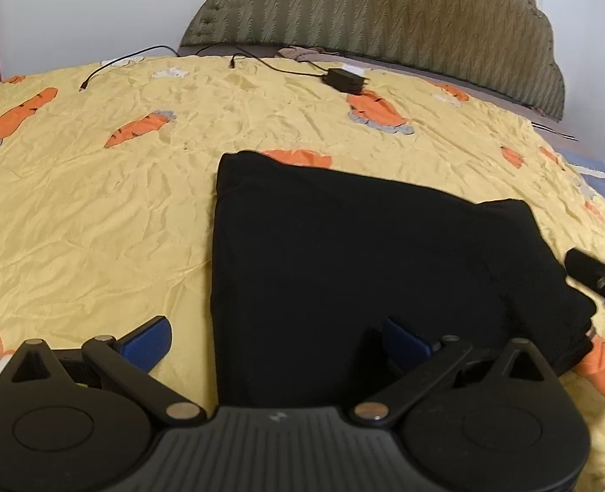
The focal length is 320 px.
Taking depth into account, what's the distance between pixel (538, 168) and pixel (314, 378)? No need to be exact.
That's roughly 23 inches.
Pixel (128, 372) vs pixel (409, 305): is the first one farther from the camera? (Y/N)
N.
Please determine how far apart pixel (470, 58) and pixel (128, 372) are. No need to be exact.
60 inches
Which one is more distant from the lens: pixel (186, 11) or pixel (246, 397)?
That's pixel (186, 11).
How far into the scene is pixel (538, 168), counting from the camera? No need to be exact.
Roughly 18 inches from the viewpoint.
